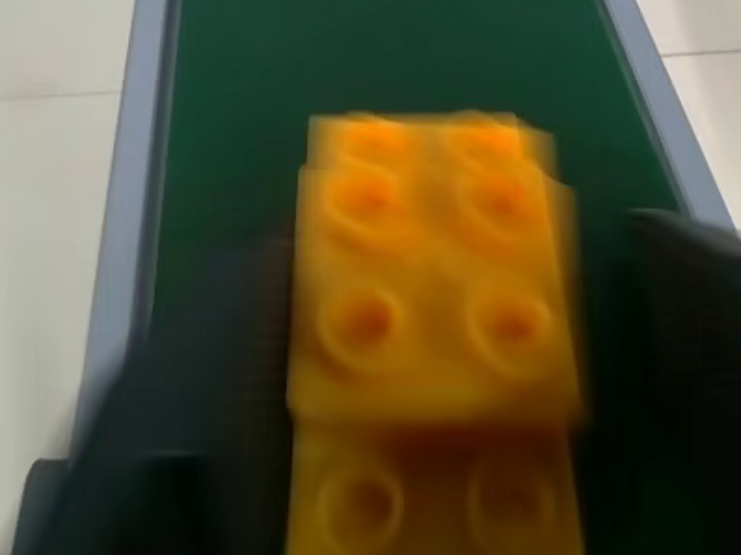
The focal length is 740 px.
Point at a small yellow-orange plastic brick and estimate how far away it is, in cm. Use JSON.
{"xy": [434, 338], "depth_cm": 8.3}
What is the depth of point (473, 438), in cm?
7.9
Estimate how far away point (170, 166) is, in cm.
11.0
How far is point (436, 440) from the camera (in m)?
0.079
